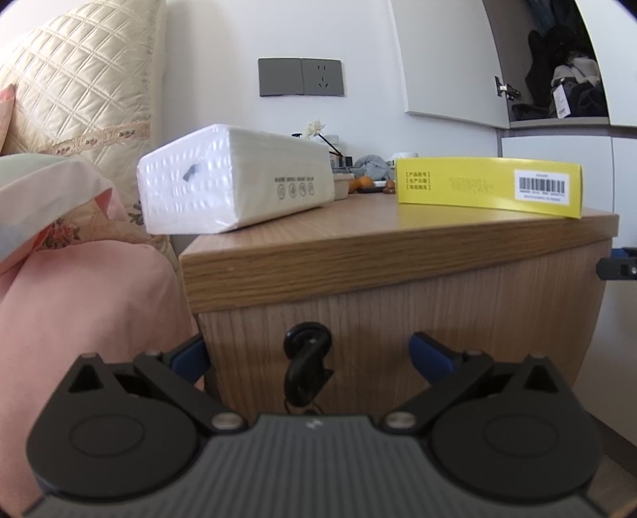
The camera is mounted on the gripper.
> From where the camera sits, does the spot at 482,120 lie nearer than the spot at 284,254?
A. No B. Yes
A.
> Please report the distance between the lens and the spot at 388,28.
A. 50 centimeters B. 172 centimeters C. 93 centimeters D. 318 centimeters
A.
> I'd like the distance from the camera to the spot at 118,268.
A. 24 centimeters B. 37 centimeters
A.
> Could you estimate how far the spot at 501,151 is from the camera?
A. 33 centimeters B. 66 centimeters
B.
